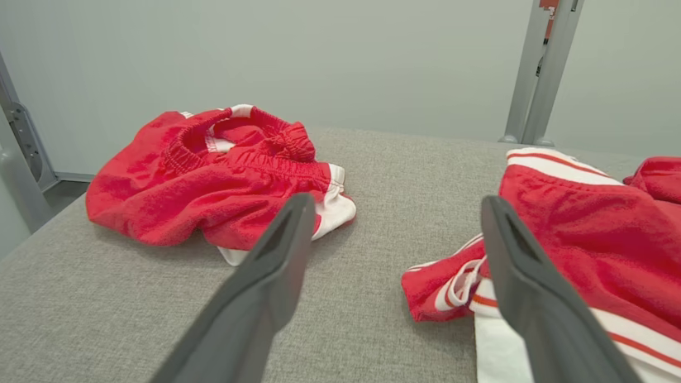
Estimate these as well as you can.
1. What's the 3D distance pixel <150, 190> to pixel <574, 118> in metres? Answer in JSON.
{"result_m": 0.695}
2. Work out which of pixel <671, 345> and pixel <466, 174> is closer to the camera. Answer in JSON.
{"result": "pixel <671, 345>"}
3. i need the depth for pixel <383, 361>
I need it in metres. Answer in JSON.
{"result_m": 0.206}
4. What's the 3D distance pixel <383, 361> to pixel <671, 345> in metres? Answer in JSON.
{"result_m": 0.141}
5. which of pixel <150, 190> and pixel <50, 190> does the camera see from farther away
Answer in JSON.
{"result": "pixel <50, 190>"}
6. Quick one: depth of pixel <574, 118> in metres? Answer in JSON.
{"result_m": 0.685}
